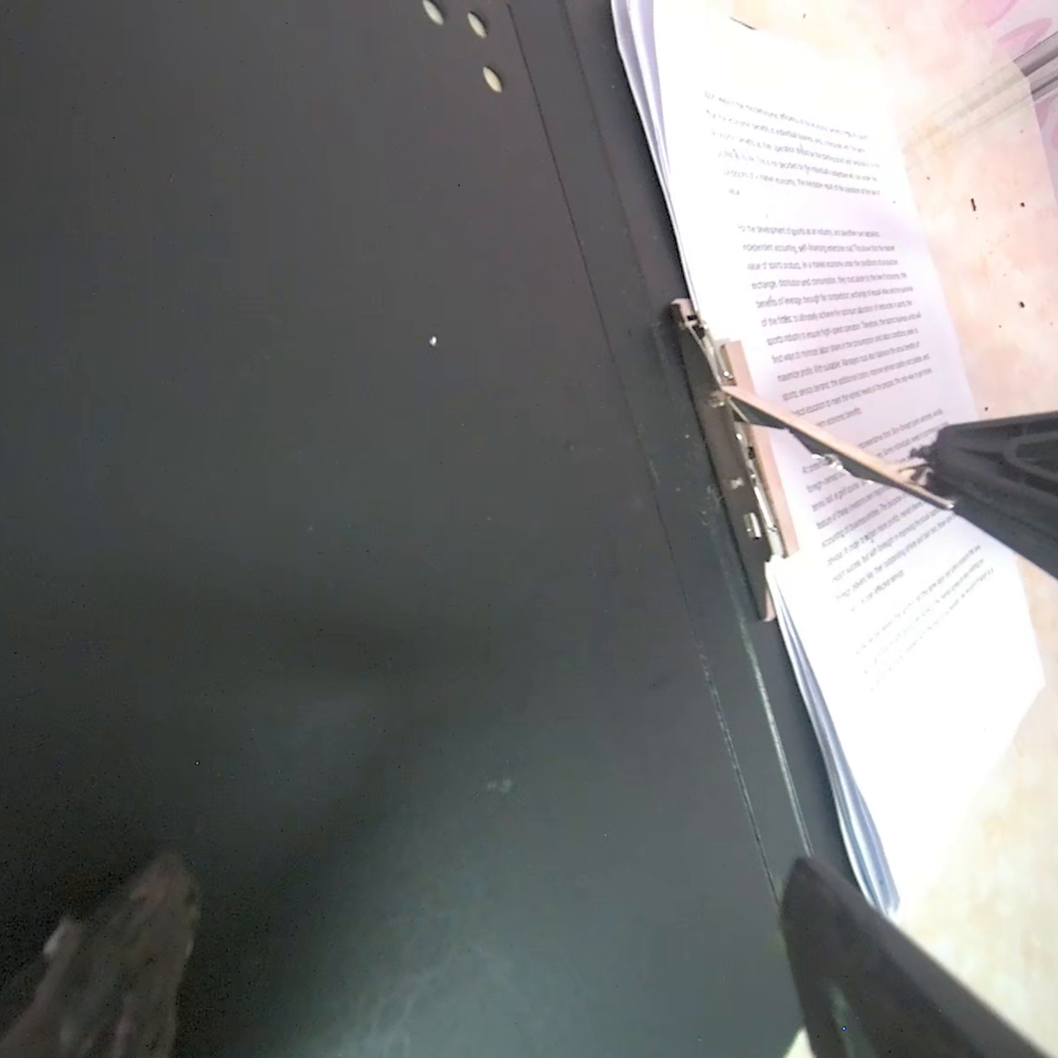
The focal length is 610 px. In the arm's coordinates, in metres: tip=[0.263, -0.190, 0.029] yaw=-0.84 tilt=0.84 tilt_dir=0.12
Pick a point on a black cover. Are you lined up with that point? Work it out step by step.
Black cover: at (195, 379)
Spot straight below the gripper: (394, 852)
Offset right in the image ≈ -0.042 m
Offset up in the image ≈ 0.081 m
Image right, in the arm's axes = (cos(yaw), sin(yaw)) = (cos(-0.84), sin(-0.84)) = (0.667, -0.745)
Image up, in the arm's axes = (-sin(yaw), cos(yaw)) = (0.745, 0.667)
Move = offset right · image right + offset up · image up = -0.042 · (0.667, -0.745) + 0.081 · (0.745, 0.667) = (0.032, 0.085) m
Goal = tip + move = (0.263, -0.190) + (0.032, 0.085) = (0.295, -0.105) m
Length of the move = √(0.032² + 0.085²) = 0.091 m
Lined up (within 0.02 m)? 0.091 ≥ 0.02, so no
